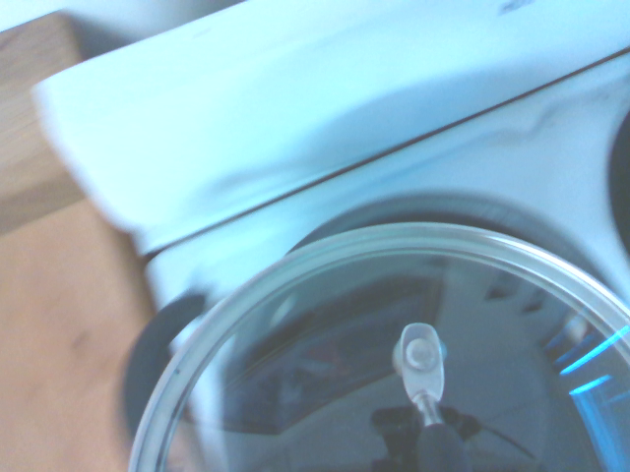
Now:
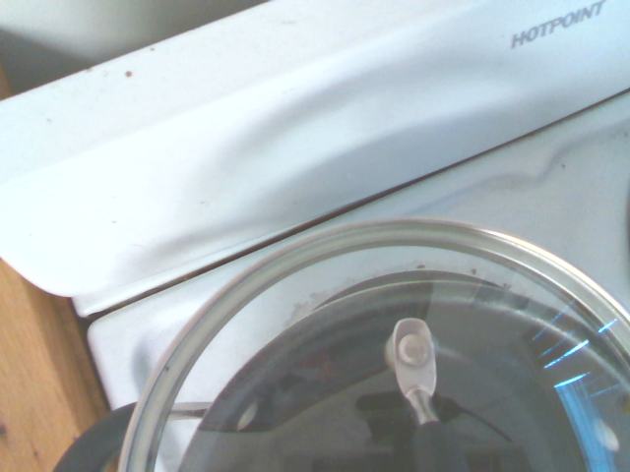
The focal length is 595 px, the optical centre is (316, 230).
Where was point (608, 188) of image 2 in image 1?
[591, 142]
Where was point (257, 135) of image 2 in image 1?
[294, 84]
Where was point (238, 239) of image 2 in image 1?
[275, 182]
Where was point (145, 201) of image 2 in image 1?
[205, 139]
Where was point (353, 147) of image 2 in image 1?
[371, 99]
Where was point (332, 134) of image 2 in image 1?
[354, 86]
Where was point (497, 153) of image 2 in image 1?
[494, 113]
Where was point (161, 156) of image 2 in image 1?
[220, 99]
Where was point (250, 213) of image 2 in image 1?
[286, 158]
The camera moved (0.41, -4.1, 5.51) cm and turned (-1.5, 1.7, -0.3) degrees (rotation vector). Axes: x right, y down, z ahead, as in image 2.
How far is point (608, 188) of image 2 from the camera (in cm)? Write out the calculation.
In image 1: (591, 142)
Lens distortion: small
Without the rotation = (591, 142) rotated by (1.5, -1.7, 0.3) degrees = (571, 129)
Shift in y = 129 - 188 = -59 px
Pixels from centre = 129 - 230 = -101 px
Depth = (focal length * move down - pixels from centre * move ahead) / shift = (595 * (-4.1) - (-101) * 5.51) / (-59) = (-2439.5 - (-556.51)) / (-59) = -1882.99 / (-59) = 31.9 cm
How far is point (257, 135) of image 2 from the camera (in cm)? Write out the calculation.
In image 1: (294, 84)
Lens distortion: small
Without the rotation = (294, 84) rotated by (1.5, -1.7, 0.3) degrees = (277, 67)
Shift in y = 67 - 135 = -68 px
Pixels from centre = 67 - 230 = -163 px
Depth = (focal length * move down - pixels from centre * move ahead) / shift = (595 * (-4.1) - (-163) * 5.51) / (-68) = (-2439.5 - (-898.13)) / (-68) = -1541.37 / (-68) = 22.7 cm
